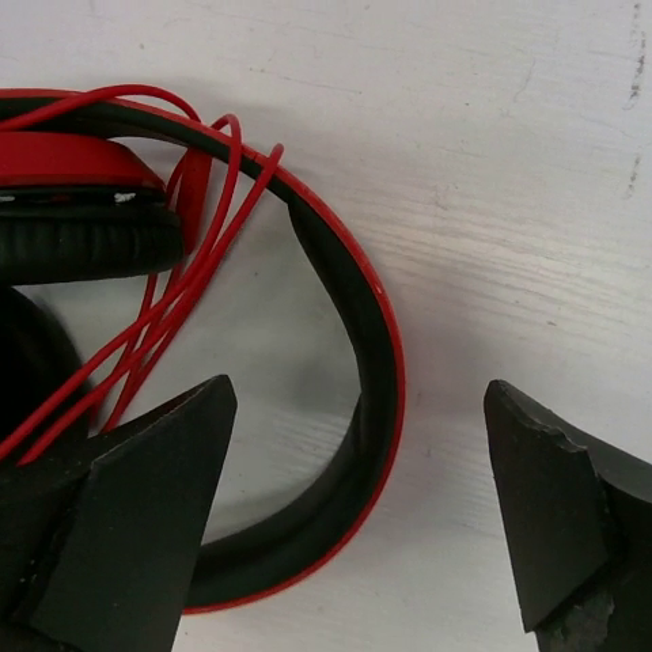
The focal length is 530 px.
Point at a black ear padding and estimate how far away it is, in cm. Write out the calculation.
Location: (14, 245)
Opposite edges: (64, 206), (65, 282)
Apparent size = sqrt((65 - 64)**2 + (282 - 206)**2) = 76 px
Real size ~ 2.0 cm
Depth = focal length * real size / apparent size = 530 * 2.0 / 76 = 13.9 cm
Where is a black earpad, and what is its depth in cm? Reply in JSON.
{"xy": [10, 353], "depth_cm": 19.3}
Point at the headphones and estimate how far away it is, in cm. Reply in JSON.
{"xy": [52, 203], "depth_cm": 14.1}
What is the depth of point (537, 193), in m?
0.198
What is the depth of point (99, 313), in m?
0.218
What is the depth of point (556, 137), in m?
0.195
